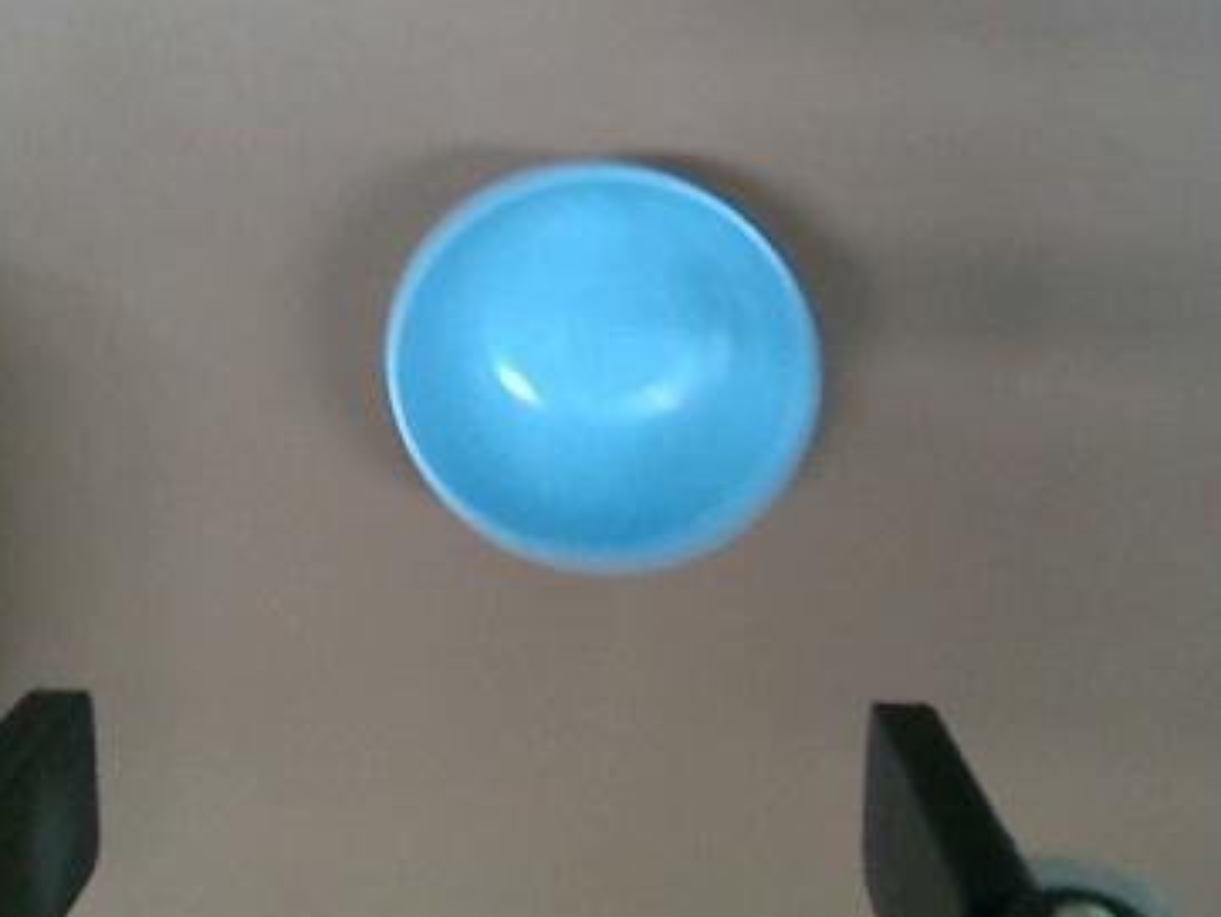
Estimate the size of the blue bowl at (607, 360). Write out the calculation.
Real size ~ 14.1 cm
Opposite edges: (448, 214), (755, 520)
Apparent size = sqrt((755 - 448)**2 + (520 - 214)**2) = 433 px
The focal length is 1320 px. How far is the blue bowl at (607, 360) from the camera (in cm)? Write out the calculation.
Distance = focal length * real size / apparent size = 1320 * 14.1 / 433 = 43.0 cm
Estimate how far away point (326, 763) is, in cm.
52.9
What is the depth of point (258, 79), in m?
0.446
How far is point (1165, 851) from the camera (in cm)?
52.6
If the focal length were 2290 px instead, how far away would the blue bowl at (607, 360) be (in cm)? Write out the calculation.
Distance = focal length * real size / apparent size = 2290 * 14.1 / 433 = 74.6 cm
